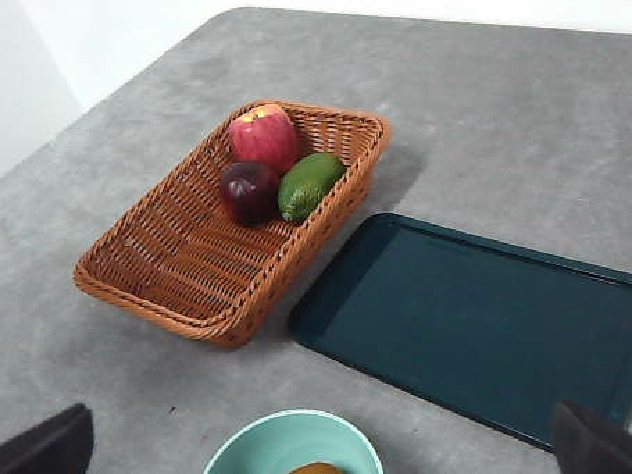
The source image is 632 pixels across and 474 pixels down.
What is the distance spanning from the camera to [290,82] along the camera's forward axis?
33.33 inches

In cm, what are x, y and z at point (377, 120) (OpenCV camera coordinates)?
(5.9, -11.2, 61.0)

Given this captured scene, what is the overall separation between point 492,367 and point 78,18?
1.172 m

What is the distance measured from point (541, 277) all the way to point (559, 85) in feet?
0.957

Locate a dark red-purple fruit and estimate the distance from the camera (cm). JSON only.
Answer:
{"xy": [247, 192], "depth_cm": 59.4}

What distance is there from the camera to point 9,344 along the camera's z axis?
0.600 m

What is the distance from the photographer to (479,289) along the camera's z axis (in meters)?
0.513

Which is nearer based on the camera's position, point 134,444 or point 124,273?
point 134,444

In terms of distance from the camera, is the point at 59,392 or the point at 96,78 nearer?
the point at 59,392

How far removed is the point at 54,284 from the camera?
0.650 m

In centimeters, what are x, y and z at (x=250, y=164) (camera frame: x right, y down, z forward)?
(-6.3, -6.9, 60.7)

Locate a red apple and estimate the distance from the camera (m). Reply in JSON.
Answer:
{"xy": [261, 134], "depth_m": 0.629}

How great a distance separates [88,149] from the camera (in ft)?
2.757

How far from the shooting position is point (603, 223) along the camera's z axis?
54.1 centimetres

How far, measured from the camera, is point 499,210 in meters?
0.581

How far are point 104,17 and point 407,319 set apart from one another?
40.14 inches

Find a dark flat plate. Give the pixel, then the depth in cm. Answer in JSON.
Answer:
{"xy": [484, 321], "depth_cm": 49.0}

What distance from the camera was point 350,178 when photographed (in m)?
0.571

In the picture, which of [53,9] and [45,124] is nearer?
[53,9]

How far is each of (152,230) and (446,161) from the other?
0.305m

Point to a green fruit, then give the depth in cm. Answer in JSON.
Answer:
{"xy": [311, 185], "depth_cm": 58.2}
